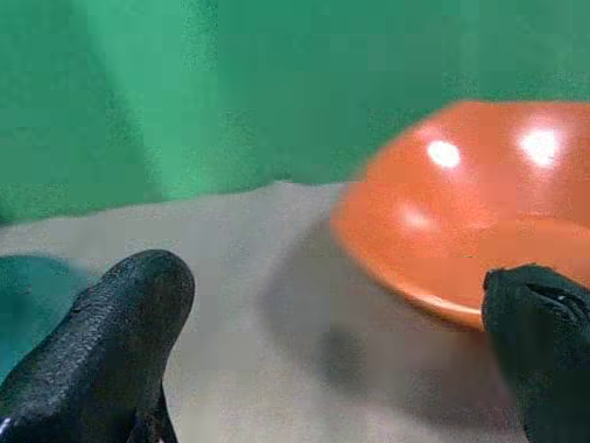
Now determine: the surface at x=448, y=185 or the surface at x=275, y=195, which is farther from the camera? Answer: surface at x=275, y=195
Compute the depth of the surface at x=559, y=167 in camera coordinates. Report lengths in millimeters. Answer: 270
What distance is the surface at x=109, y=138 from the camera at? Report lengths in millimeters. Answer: 378
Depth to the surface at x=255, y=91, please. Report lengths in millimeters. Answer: 341
